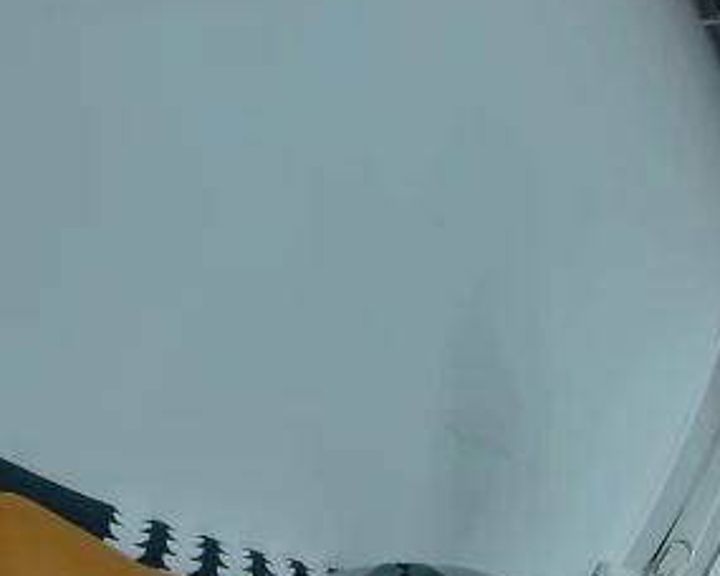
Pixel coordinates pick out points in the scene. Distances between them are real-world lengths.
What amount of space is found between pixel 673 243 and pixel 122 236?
1.218m

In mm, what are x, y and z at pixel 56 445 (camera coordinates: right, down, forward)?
(-334, 151, 334)

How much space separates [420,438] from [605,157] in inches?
27.32

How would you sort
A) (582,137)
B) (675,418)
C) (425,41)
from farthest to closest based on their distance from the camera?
(675,418)
(582,137)
(425,41)

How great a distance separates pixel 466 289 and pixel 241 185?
0.343 m

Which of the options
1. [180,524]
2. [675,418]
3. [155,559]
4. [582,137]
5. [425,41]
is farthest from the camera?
[675,418]

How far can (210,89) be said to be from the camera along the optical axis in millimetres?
416

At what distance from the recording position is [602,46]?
72.3 cm

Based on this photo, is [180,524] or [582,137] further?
[582,137]

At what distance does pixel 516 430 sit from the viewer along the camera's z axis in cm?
63.0

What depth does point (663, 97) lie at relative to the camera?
0.850 meters

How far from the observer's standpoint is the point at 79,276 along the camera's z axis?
35.7 centimetres

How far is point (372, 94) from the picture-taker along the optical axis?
500 millimetres

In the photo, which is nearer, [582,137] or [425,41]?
[425,41]

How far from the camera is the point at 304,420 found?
461mm

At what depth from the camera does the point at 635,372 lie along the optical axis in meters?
0.820

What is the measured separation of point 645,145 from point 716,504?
99.92 inches

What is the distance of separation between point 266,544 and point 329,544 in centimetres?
9.7

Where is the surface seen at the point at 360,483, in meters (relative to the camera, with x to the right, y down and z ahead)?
(-0.004, 0.278, 0.494)

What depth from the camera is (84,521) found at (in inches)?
11.89

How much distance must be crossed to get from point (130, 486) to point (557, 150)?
0.838m

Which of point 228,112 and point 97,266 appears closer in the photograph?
point 97,266

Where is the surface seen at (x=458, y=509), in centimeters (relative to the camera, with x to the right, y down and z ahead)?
(17.1, 38.6, 57.7)
